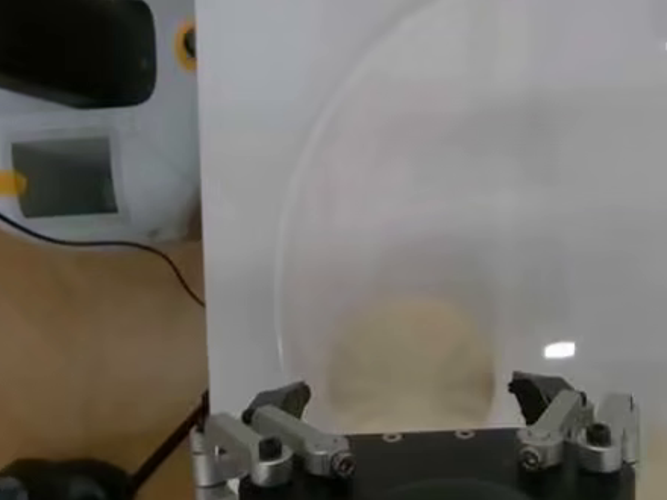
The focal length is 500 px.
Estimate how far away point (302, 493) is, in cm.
13.8
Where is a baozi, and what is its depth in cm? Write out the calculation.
Position in the image: (411, 350)
Edges: (329, 362), (493, 362)
Size in pixels = 493 − 329 = 164 px
True size ≈ 8.0 cm
Depth = focal length × true size ÷ size in pixels = 500 × 8.0 ÷ 164 = 24.4 cm
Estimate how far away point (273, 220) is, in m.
0.254
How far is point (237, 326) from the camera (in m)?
0.254
